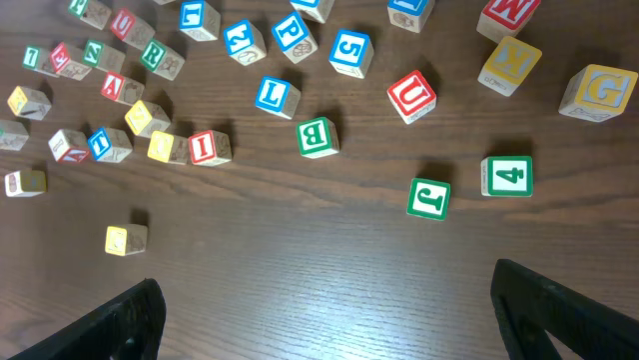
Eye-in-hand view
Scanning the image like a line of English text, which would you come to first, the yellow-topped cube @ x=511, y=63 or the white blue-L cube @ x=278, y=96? the white blue-L cube
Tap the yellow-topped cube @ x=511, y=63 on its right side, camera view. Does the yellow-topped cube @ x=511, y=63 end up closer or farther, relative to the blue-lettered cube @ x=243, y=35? closer
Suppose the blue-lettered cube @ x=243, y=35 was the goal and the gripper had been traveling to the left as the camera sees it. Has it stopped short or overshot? stopped short
